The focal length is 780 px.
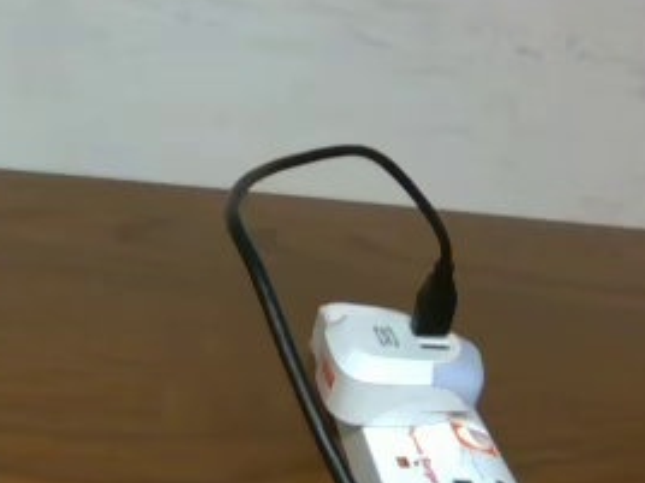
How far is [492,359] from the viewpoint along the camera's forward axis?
1.600ft

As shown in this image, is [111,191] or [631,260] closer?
[111,191]

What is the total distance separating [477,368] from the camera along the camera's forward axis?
0.375 metres

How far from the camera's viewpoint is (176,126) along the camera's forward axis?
23.39 inches

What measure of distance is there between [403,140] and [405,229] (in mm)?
71

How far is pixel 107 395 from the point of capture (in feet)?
1.209

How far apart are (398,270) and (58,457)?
301 mm

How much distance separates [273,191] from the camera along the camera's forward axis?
2.102 ft

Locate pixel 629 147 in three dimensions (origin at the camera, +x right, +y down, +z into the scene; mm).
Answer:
(236, -72, 689)

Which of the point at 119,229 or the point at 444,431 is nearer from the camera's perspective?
the point at 444,431

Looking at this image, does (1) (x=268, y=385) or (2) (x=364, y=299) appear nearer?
(1) (x=268, y=385)

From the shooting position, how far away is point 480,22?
61.4cm

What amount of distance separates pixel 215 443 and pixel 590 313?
310 mm

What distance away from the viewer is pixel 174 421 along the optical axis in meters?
0.363

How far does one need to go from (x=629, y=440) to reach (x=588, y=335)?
4.16 inches

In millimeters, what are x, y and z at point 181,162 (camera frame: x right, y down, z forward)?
(-110, -62, 608)

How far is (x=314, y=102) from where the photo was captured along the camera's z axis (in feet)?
2.004

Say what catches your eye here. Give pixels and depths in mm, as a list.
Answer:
- white adapter [391, 361]: 355 mm
